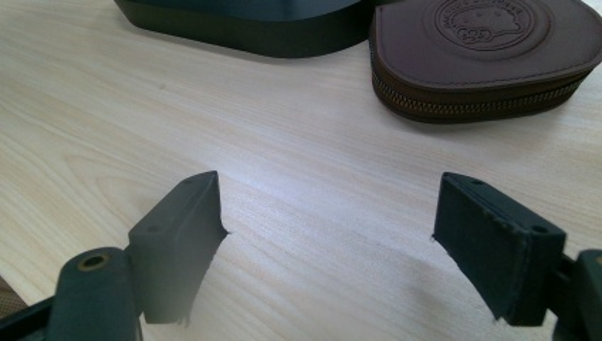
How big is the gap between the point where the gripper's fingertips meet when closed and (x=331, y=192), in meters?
0.046

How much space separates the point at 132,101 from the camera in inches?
9.08

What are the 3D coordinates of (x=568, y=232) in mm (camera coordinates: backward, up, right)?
(-126, -26, 110)

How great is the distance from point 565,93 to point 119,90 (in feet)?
0.944

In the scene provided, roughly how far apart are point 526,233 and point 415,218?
0.079 meters

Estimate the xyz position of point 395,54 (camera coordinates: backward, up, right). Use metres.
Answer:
(-0.161, 0.060, 0.050)

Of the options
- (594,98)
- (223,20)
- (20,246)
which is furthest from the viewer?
(223,20)

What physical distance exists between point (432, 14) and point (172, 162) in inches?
6.86

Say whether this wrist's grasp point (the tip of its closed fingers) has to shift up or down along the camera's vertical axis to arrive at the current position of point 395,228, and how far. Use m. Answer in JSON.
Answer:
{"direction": "down", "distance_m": 0.020}

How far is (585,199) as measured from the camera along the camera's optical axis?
0.430ft

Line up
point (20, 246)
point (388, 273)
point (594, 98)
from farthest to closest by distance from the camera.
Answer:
1. point (20, 246)
2. point (594, 98)
3. point (388, 273)

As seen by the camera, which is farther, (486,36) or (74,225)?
(74,225)

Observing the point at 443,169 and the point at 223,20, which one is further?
the point at 223,20

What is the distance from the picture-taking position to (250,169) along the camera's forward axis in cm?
17.5

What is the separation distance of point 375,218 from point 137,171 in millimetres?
147

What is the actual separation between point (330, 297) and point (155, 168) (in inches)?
5.13

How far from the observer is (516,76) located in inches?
5.47

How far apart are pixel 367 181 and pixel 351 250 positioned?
1.44 inches

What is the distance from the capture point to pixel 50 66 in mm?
286

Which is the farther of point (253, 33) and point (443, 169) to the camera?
point (253, 33)

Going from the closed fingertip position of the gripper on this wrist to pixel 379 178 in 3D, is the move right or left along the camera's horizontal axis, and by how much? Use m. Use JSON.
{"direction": "right", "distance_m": 0.031}

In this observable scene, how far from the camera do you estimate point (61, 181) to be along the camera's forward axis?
0.660 feet

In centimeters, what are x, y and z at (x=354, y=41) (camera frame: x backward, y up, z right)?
(-21.0, 8.7, 3.7)

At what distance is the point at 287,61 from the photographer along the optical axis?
218mm

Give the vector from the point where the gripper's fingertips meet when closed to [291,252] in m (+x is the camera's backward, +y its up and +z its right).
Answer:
(-0.033, -0.032, -0.013)

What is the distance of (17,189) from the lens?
0.205 metres

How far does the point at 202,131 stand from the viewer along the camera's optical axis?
0.652 feet
